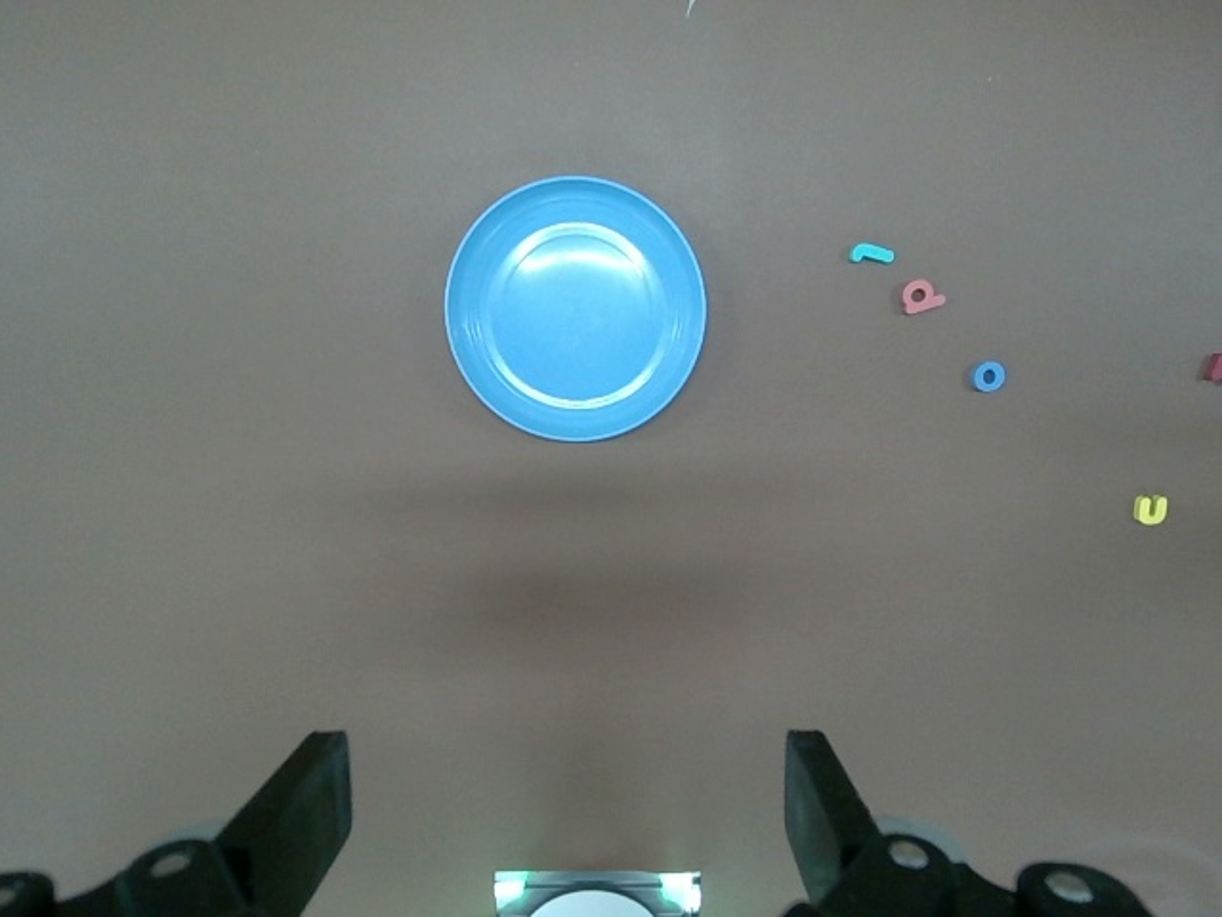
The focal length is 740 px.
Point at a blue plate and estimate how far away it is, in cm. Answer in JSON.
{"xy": [575, 291], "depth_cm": 57.6}
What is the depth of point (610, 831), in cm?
68.4
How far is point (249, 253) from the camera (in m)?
0.570
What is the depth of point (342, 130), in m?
0.553
